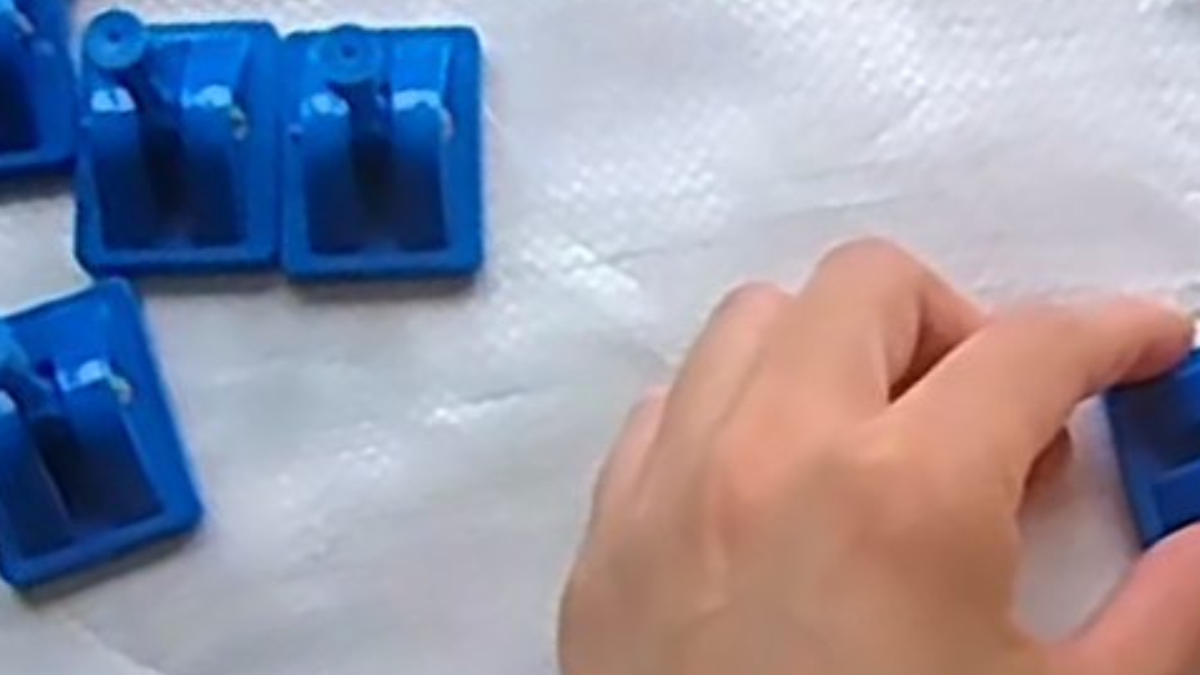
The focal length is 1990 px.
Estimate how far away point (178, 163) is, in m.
0.321
